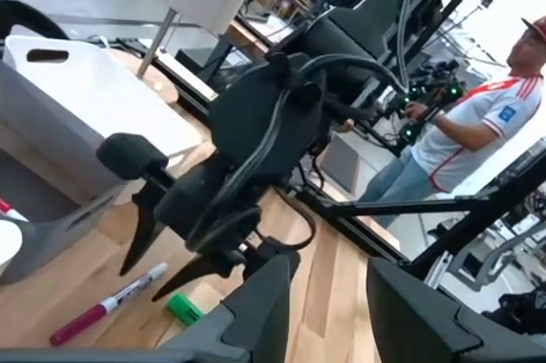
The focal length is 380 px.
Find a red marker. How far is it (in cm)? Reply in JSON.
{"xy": [109, 304], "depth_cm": 33.0}
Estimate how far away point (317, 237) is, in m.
0.70
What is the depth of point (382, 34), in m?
0.34
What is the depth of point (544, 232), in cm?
377.2
